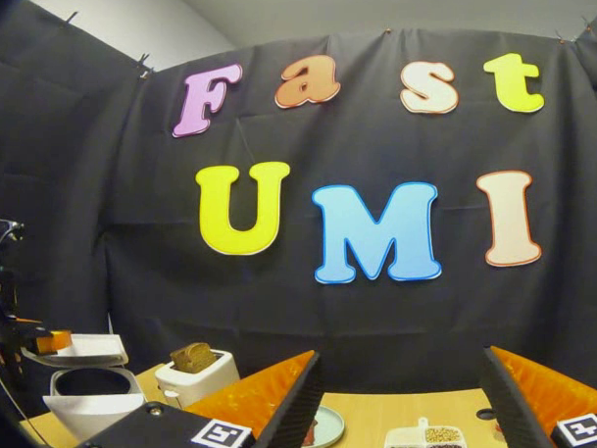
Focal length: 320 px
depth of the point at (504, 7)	138 centimetres.
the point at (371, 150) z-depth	88 centimetres.
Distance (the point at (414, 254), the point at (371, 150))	36 centimetres.
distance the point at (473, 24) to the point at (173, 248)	259 centimetres.
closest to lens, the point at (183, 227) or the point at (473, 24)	The point at (183, 227).
